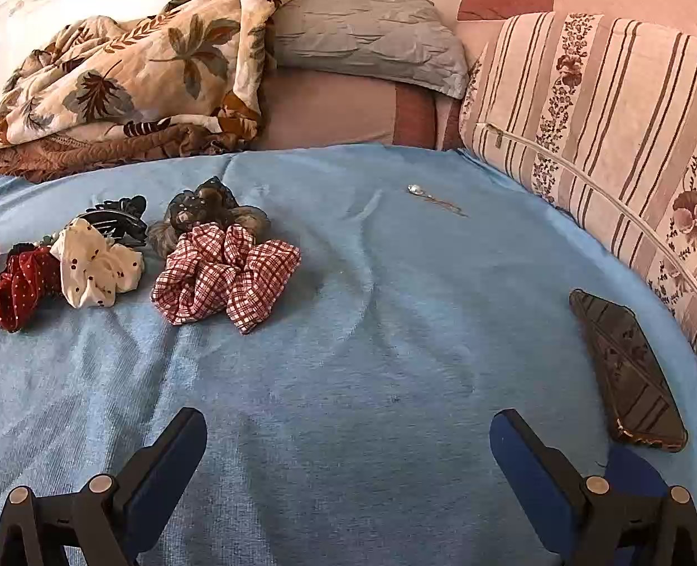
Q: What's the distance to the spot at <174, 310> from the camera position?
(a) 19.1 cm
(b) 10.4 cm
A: a
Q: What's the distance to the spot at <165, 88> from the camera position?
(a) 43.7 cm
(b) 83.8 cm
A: a
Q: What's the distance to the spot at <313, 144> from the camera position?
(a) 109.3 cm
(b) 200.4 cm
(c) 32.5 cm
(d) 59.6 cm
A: d
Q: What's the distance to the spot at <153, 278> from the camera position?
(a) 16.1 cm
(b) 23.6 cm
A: b
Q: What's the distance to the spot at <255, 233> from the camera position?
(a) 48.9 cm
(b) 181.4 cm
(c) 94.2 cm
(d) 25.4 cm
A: d
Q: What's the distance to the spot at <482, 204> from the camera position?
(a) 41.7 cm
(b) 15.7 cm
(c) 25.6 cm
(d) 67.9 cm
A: a
